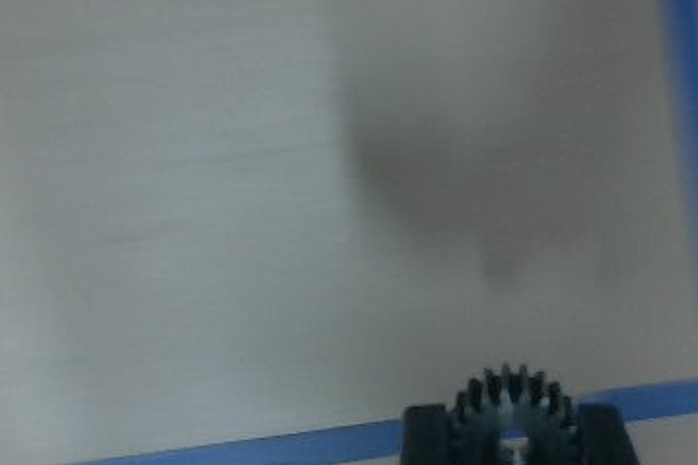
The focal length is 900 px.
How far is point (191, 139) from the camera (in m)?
0.221
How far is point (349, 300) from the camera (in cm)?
22.9
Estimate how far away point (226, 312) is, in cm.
22.8
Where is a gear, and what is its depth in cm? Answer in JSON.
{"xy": [510, 421], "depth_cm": 15.0}
